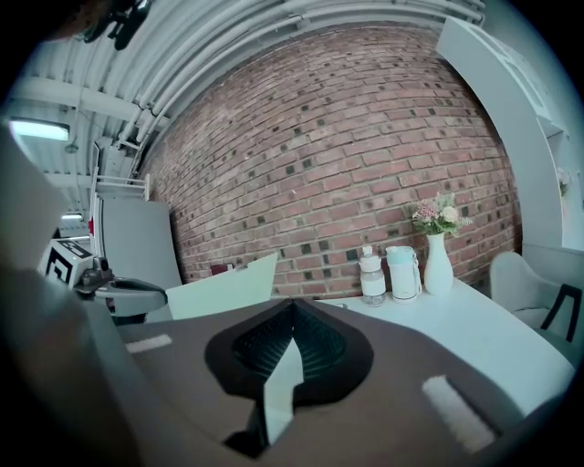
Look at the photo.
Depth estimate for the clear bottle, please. ~39.1 centimeters
